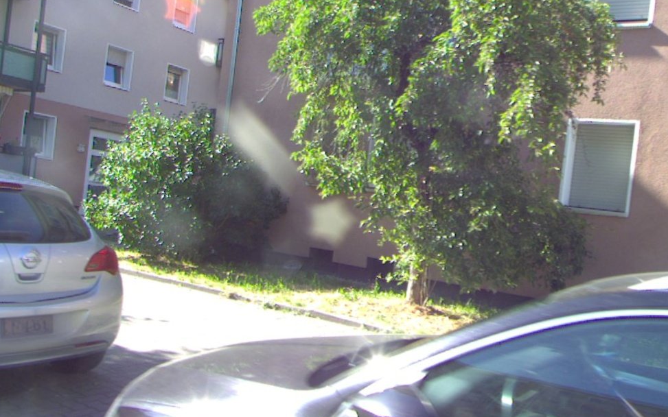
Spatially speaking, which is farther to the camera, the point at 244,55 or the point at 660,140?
the point at 244,55

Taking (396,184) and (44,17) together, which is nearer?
(396,184)

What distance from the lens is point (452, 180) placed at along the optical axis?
914 cm

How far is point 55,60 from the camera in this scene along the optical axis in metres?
24.0

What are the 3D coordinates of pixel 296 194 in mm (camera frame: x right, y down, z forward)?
(-684, -261, 13511)

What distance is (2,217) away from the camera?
4555 millimetres

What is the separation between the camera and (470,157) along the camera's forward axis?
28.3ft

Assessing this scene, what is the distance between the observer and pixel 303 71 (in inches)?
336

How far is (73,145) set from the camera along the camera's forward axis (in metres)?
24.4

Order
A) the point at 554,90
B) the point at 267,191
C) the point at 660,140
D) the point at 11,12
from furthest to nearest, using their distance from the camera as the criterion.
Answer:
1. the point at 11,12
2. the point at 267,191
3. the point at 660,140
4. the point at 554,90

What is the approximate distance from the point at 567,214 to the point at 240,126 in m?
8.00

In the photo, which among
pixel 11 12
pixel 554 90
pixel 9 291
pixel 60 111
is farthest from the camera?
pixel 60 111

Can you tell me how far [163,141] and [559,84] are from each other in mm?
7527

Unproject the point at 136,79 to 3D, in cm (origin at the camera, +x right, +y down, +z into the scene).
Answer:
(-714, -455, 2617)

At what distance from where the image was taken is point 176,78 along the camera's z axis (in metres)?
28.3

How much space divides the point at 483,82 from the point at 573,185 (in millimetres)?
3572

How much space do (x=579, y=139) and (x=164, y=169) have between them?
22.8 feet

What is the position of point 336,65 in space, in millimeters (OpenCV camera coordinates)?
(72, -2089, 10450)

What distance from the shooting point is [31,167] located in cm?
2150

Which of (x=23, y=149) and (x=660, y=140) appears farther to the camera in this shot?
(x=23, y=149)

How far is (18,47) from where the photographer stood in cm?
2272

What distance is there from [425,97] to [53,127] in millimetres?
19097

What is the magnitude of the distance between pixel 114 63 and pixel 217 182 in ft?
50.7
